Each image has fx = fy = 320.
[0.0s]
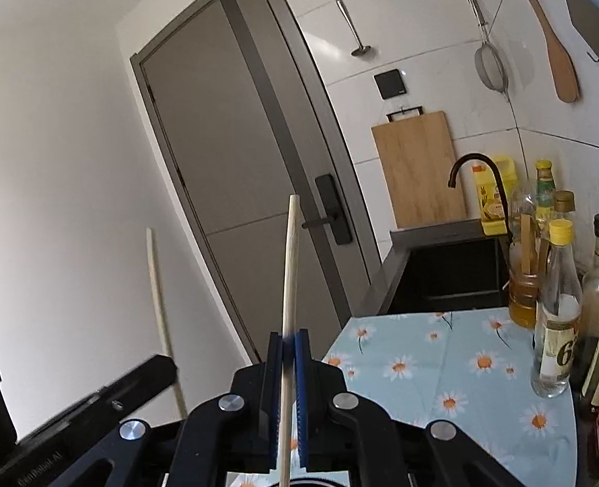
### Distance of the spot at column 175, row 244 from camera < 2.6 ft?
no

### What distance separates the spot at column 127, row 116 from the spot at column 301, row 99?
approximately 3.1 ft

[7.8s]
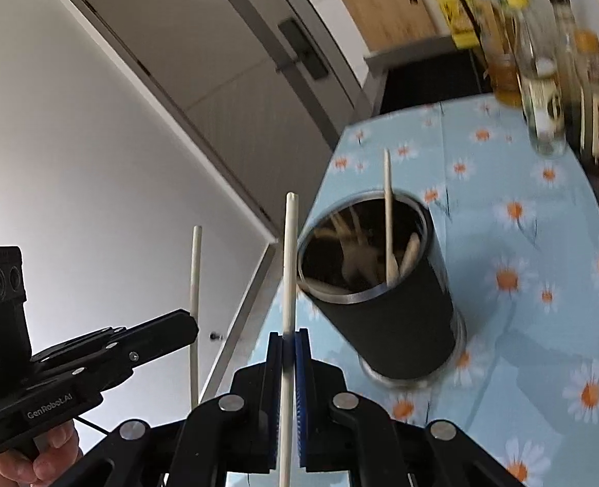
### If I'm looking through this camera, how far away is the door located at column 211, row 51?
approximately 3.8 ft

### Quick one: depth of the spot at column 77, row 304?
approximately 3.4 ft

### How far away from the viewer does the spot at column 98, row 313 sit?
approximately 3.6 ft

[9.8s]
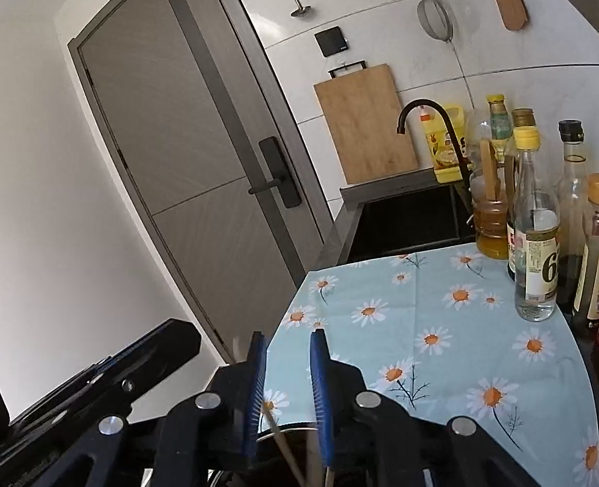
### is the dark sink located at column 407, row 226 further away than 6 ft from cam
no

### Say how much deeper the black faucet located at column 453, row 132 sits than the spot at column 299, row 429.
approximately 2.0 ft

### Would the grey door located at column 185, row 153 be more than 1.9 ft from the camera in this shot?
yes

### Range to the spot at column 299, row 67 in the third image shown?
approximately 3.1 ft

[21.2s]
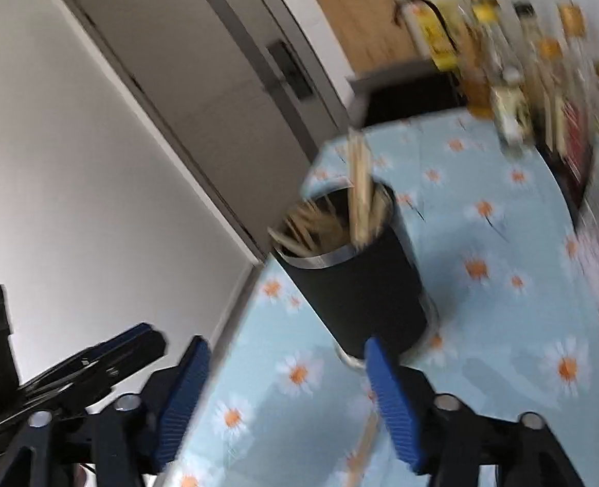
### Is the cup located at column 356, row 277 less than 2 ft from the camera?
yes

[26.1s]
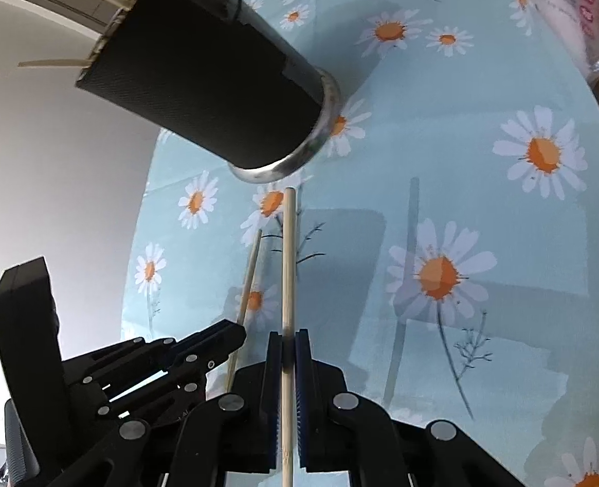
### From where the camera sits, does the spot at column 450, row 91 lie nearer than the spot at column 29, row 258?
yes

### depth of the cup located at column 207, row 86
approximately 0.5 ft

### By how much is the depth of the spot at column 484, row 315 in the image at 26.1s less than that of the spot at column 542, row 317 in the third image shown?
0.6 ft

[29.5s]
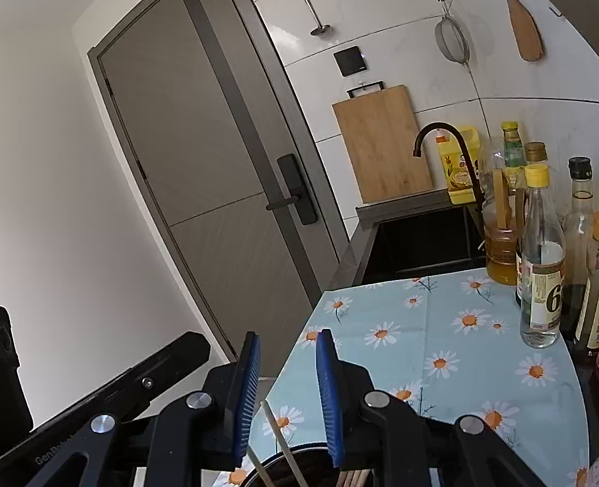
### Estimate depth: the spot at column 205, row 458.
approximately 0.2 ft

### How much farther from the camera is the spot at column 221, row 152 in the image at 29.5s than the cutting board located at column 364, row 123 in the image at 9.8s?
0.9 ft

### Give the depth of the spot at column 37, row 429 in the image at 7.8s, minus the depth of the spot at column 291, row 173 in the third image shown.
-3.5 ft

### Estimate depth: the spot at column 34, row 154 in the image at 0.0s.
approximately 3.1 ft

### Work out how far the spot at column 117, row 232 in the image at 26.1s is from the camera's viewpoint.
approximately 4.2 ft

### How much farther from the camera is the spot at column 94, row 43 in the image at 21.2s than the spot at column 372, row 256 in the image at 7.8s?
2.8 ft

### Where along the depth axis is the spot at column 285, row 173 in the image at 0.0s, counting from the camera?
approximately 4.1 ft

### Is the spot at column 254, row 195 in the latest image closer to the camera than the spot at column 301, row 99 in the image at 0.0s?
no

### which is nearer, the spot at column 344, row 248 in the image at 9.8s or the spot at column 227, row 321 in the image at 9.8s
the spot at column 344, row 248 in the image at 9.8s

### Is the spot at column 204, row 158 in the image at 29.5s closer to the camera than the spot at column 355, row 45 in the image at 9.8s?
no

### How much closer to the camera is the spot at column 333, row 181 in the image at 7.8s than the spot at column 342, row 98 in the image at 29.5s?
1.2 ft

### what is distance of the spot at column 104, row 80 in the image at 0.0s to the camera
approximately 4.1 ft

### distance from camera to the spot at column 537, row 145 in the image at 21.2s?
approximately 1.3 ft

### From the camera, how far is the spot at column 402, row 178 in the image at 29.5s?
approximately 3.3 ft

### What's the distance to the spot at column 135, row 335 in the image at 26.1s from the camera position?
approximately 1.0 ft

